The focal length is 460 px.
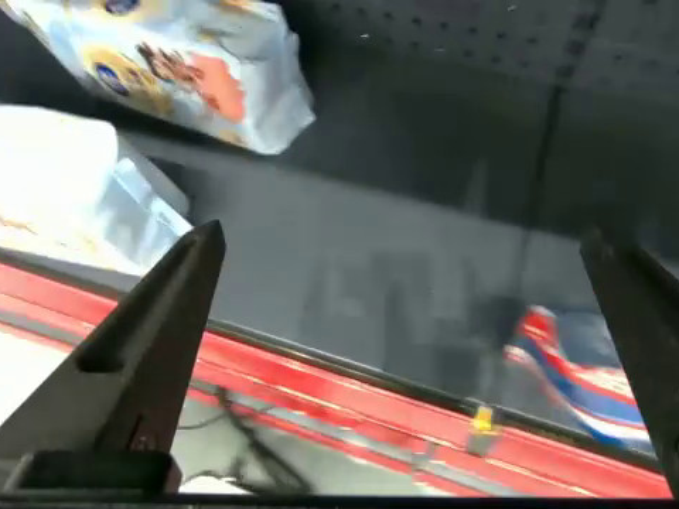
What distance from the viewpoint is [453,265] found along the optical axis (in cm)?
34.5

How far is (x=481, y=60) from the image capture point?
41.7cm

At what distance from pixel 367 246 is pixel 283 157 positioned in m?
0.113

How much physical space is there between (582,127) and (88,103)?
1.504 feet

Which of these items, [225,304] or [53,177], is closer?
[53,177]

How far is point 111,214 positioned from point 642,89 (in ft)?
1.423

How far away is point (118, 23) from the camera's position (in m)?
0.330

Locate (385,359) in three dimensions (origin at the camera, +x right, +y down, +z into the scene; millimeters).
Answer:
(33, 73, 320)

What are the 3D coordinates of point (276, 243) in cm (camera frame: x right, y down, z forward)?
(-4.9, -0.8, 36.8)

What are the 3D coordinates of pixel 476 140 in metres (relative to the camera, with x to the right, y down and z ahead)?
(0.118, -0.098, 0.392)

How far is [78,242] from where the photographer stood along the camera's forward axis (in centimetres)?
31.7

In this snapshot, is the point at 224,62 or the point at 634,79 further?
the point at 634,79

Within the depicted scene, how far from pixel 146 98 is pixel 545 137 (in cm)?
33.7

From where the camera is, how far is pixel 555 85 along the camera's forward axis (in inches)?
16.11

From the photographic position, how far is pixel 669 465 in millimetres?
82

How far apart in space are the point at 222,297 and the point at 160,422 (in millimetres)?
275

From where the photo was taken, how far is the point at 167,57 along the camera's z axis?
33.3 cm

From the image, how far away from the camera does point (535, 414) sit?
0.955 feet

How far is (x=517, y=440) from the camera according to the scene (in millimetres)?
294

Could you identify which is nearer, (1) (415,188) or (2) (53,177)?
(2) (53,177)

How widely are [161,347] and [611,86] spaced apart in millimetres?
444
